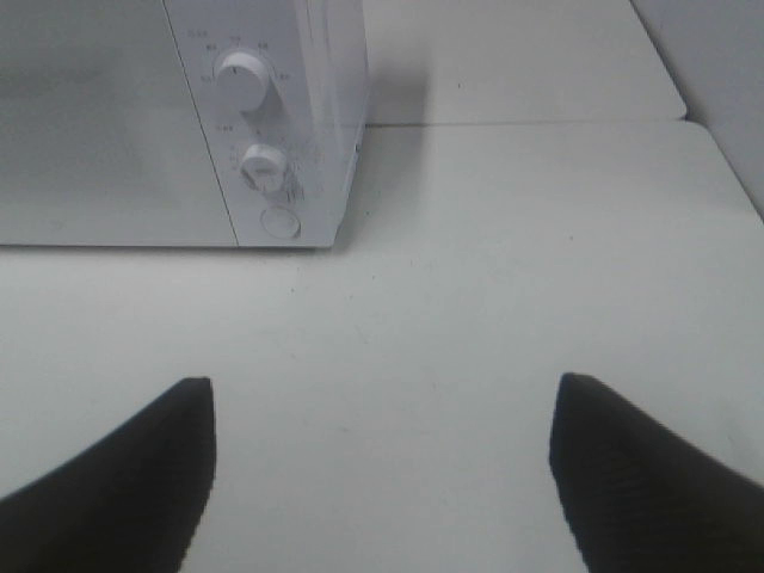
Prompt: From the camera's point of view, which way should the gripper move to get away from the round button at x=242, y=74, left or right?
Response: Right

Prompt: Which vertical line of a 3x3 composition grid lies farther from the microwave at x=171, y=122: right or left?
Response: Right

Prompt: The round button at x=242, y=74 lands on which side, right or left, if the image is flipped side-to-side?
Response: Right

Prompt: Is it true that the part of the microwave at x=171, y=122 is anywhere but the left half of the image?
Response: No

